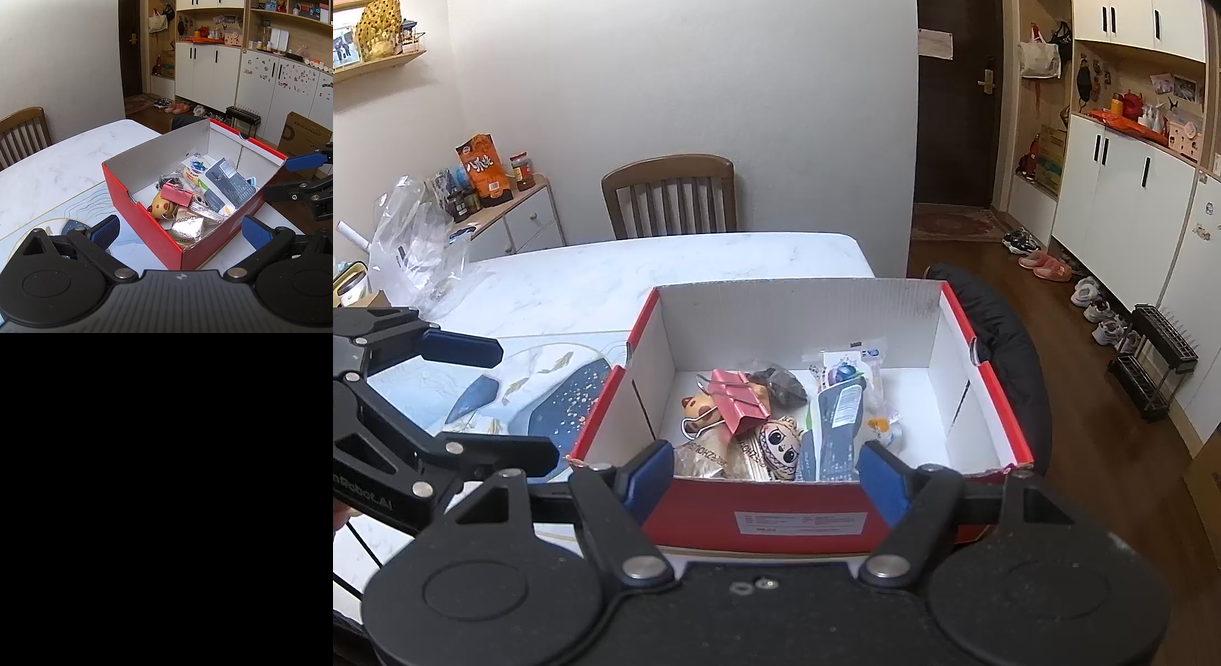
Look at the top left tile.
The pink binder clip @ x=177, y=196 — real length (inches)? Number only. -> 2.0
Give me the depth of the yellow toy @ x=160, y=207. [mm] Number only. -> 314
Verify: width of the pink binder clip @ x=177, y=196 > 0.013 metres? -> Yes
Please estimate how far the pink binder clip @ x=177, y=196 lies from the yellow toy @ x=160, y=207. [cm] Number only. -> 3.3
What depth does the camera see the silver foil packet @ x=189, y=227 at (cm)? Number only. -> 28.6
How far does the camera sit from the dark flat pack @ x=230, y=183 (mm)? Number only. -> 317
